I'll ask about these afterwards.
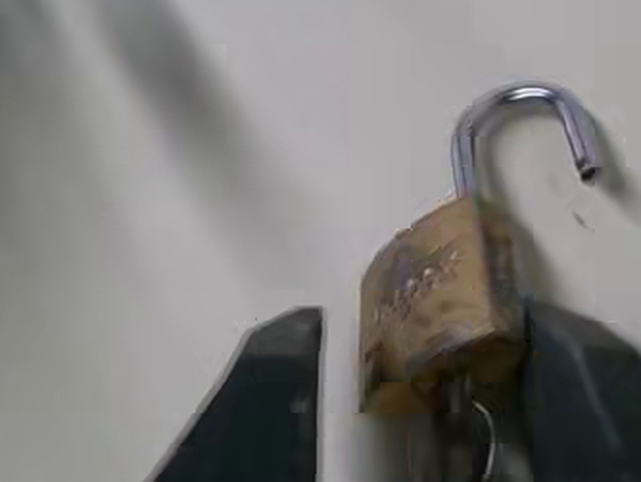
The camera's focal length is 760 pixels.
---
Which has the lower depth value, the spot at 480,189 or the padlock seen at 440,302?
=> padlock seen at 440,302
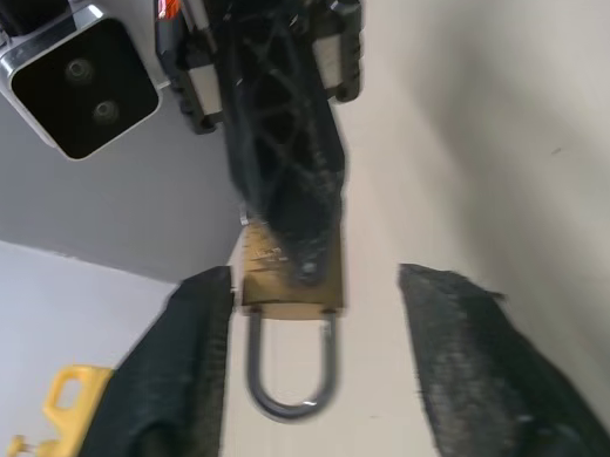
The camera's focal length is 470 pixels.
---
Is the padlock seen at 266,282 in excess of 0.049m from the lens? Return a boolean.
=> true
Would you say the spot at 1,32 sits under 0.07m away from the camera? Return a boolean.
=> false
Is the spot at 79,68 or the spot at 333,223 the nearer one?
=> spot at 333,223
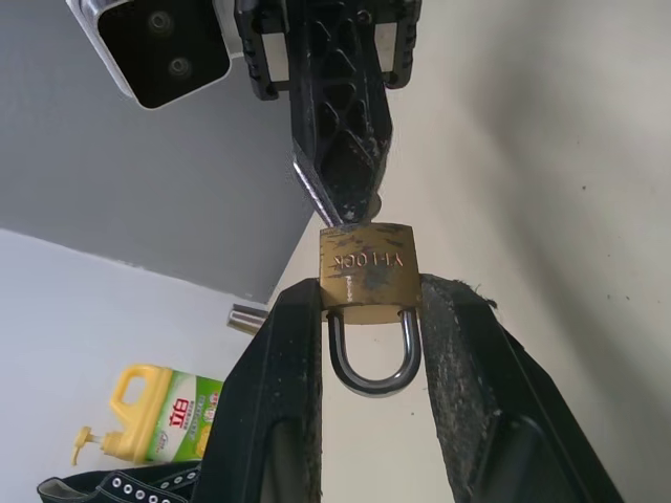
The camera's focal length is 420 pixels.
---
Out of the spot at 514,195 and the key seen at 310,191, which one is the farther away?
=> spot at 514,195
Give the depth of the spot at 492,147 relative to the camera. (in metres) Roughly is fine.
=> 0.26
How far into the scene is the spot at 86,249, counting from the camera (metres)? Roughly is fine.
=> 0.86
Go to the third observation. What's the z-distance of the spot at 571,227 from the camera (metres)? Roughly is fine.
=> 0.18
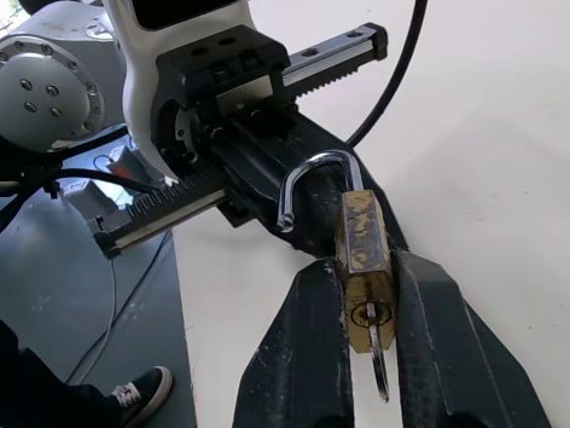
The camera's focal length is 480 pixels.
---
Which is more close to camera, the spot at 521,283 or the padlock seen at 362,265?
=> padlock seen at 362,265
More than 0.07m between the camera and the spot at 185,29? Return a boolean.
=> true
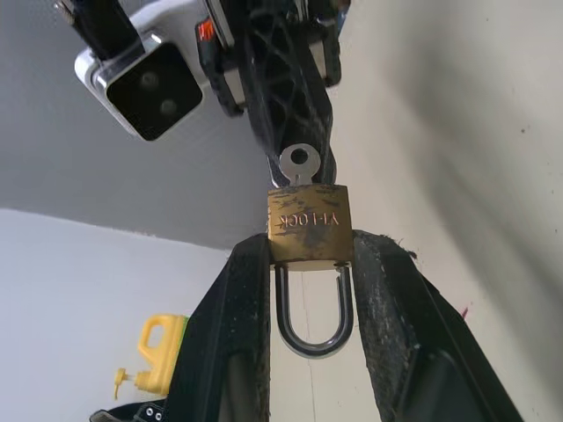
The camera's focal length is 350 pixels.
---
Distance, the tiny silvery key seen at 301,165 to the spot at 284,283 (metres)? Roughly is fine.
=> 0.04
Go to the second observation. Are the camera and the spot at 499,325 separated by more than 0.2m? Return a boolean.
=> false
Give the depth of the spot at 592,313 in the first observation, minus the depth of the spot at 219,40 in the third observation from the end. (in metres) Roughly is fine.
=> -0.05
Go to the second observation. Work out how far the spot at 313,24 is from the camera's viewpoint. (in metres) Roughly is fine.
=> 0.12
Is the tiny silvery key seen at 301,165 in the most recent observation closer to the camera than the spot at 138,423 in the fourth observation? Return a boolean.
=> true
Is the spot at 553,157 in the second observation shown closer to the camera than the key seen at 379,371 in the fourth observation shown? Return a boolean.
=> false
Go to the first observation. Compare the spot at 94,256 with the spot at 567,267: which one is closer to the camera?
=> spot at 567,267
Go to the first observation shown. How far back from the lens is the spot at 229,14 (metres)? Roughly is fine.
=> 0.16
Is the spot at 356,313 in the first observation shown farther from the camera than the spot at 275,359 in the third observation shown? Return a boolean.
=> true
